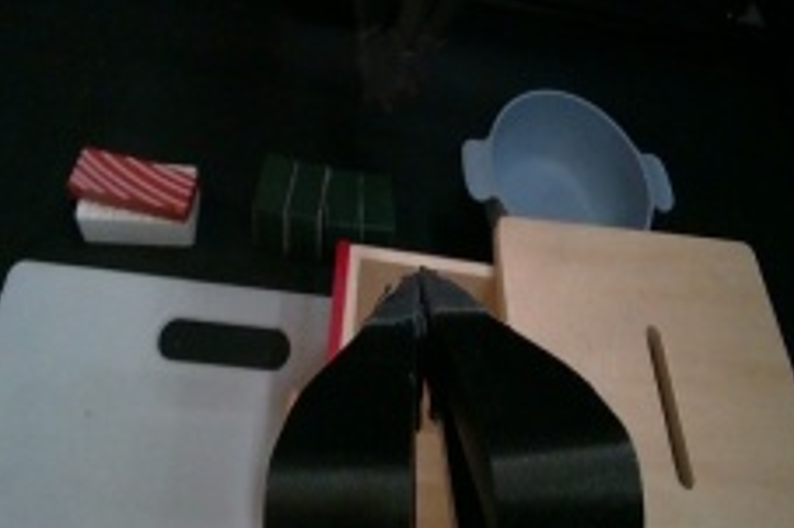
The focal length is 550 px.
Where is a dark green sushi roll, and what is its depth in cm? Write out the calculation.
Location: (309, 201)
Opposite edges: (253, 201), (394, 226)
Size in the image = √((394 − 253)² + (226 − 201)²) = 143 px
Physical size ≈ 9.6 cm
Distance from the camera = focal length × physical size ÷ size in the image = 550 × 9.6 ÷ 143 = 36.9 cm
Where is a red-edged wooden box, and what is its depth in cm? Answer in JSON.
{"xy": [641, 351], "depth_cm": 26.3}
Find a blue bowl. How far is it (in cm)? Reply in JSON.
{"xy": [568, 152], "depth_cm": 43.4}
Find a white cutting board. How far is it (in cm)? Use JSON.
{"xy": [141, 403], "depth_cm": 32.3}
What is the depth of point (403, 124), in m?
0.47
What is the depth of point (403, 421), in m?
0.08
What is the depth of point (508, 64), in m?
0.53
